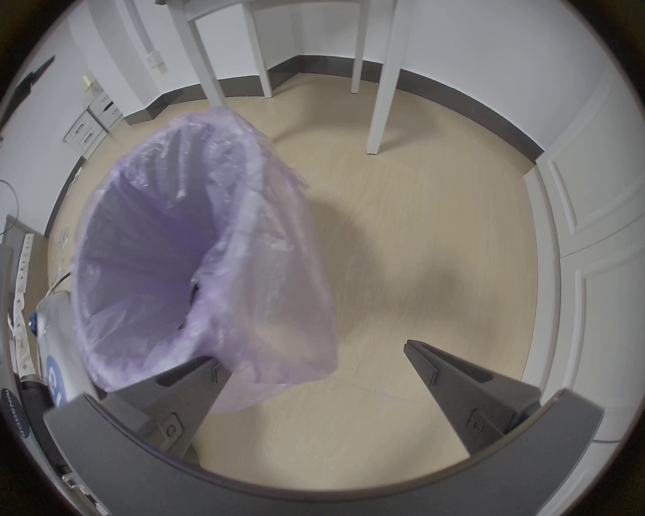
camera range to point <418, 152> = 396mm.
point <310, 414> camera depth = 240mm.
sensor-to-point <203, 165> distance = 116mm.
est. distance point <332, 135> to point <418, 152> = 241mm.
point <332, 135> depth value = 416mm.
farther one between point <179, 179> and point <389, 209> = Point <389, 209>.
point <371, 111> distance from lens = 454mm.
